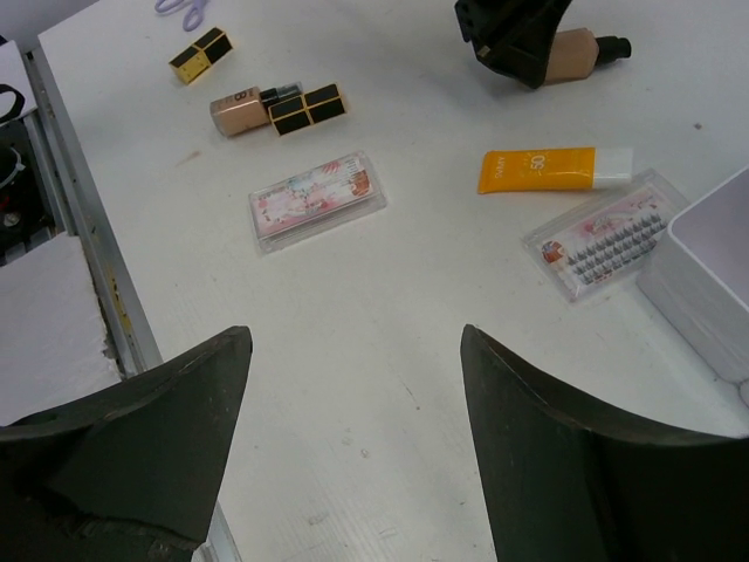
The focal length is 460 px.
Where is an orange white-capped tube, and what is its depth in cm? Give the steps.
Pixel: (552, 169)
Edge pixels: (482, 172), (632, 167)
Size in pixels = √((632 − 482)² + (172 − 167)²) = 150 px
Actual size ≈ 11.5 cm
Distance from the camera = focal length × actual size ÷ size in pixels = 460 × 11.5 ÷ 150 = 35.3 cm
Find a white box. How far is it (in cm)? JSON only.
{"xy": [693, 278], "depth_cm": 26.8}
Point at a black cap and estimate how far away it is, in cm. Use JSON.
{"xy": [612, 47], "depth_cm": 41.0}
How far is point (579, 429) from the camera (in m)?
0.070
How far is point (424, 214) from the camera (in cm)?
39.4
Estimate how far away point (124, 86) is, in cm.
57.0
